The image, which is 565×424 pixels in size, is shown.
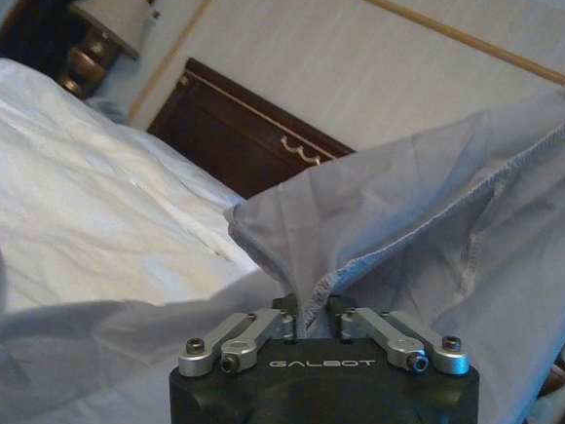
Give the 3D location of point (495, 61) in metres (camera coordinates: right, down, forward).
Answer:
(1.037, -0.731, 1.841)

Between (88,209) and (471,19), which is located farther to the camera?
(471,19)

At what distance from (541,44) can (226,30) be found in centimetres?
169.2

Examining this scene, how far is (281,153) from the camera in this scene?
2.036 m

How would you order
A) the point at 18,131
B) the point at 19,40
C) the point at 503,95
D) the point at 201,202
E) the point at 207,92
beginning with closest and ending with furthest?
the point at 18,131 → the point at 201,202 → the point at 503,95 → the point at 207,92 → the point at 19,40

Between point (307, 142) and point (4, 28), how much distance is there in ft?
8.696

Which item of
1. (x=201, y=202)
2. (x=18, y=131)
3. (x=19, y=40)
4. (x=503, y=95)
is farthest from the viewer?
(x=19, y=40)

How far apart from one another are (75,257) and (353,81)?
187.3 centimetres

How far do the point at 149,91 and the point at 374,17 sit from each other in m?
1.413

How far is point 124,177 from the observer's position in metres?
0.942

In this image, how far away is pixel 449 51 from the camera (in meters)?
1.917

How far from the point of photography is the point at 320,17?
2.170m

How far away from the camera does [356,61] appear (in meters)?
2.054

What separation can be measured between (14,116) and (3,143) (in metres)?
0.313

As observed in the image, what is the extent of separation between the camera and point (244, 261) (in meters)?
0.868

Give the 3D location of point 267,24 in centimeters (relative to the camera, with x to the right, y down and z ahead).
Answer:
(-8.7, -110.1, 226.4)

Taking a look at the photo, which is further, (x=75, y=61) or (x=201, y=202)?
(x=75, y=61)

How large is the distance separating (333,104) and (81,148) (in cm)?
141.6

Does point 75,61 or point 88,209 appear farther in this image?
point 75,61

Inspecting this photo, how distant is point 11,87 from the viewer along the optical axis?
4.263 ft

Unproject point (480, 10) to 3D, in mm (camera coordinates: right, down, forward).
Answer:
(1002, -1019, 1914)

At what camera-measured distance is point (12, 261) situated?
0.348m

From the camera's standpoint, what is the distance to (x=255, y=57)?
2246 millimetres
